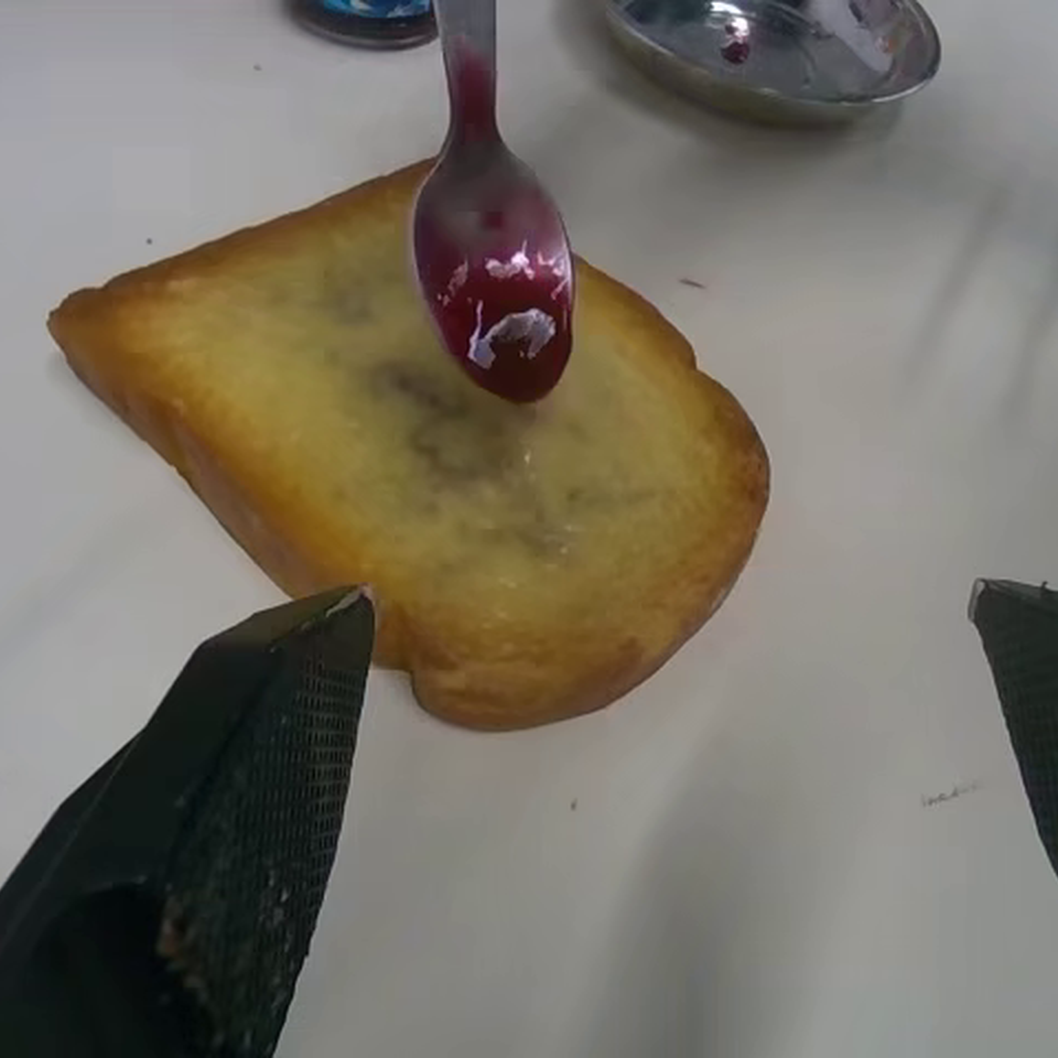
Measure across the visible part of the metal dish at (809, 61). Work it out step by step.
Physical span ≈ 11.2 cm
Edges: (638, 61), (937, 61)
Span in the image = 937 − 638 = 299 px
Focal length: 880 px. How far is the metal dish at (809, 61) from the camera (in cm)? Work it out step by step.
Distance = focal length × physical span / span in the image = 880 × 11.2 / 299 = 33.0 cm
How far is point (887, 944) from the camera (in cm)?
15.5
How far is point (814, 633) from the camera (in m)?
0.191
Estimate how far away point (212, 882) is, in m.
0.062
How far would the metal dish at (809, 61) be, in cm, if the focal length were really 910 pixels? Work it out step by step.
Distance = focal length × physical span / span in the image = 910 × 11.2 / 299 = 34.1 cm
